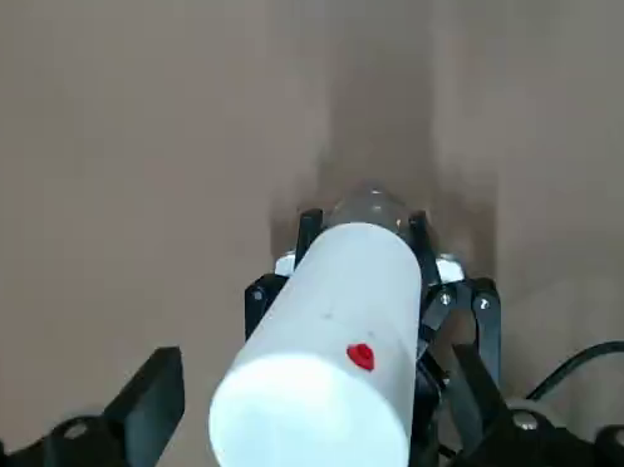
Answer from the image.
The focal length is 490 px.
Measured at the fingertips, my distance to the tall white cylindrical lid at 313,401 is 0.9 inches.
